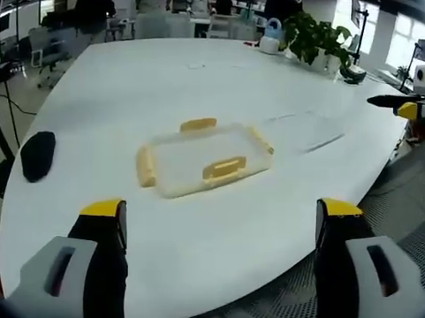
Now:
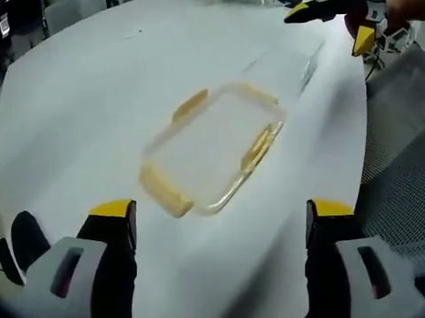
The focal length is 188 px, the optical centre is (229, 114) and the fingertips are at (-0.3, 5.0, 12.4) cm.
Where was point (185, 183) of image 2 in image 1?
[162, 170]
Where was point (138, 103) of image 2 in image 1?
[166, 112]
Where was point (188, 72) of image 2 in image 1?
[217, 107]
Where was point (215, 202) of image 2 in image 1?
[172, 191]
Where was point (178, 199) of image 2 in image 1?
[147, 172]
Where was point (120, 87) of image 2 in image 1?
[163, 97]
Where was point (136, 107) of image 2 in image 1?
[164, 114]
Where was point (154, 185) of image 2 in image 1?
[141, 160]
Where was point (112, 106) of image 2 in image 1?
[148, 106]
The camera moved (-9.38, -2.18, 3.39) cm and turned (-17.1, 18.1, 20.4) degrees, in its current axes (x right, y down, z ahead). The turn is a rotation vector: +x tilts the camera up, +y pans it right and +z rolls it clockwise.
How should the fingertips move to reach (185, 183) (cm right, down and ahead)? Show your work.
Match in image 1: (162, 170)
Lens distortion: small
Corrected for the turn = (162, 170) rotated by (17.1, -18.1, -20.4) degrees = (110, 150)
Disparity in x = 110 - 185 = -75 px
Pixels from centre = 110 - 229 = -119 px
Depth = (focal length * move right - pixels from centre * move ahead) / disparity = (188 * (-9.38) - (-119) * 3.39) / (-75) = (-1763.44 - (-403.41)) / (-75) = -1360.03 / (-75) = 18.1 cm
Right of the camera ~ -4.6 cm
Down from the camera ~ 7.1 cm
From the fingertips = (right, down, depth) - fingertips = (-4.6, 7.1, 18.1) - (-0.3, 5.0, 12.4) = (-4.3, 2.1, 5.7) cm
Would closing now pinch that exact spot? no
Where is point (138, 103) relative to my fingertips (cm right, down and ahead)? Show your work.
Match in image 1: (166, 112)
Lens distortion: too large to triangulate
Estimated depth ~ 25.5 cm
Right of the camera ~ -13.5 cm
Down from the camera ~ -1.6 cm
From the fingertips = (right, down, depth) - fingertips = (-13.5, -1.6, 25.5) - (-0.3, 5.0, 12.4) = (-13.2, -6.6, 13.1) cm
Would closing now pinch that exact spot? no
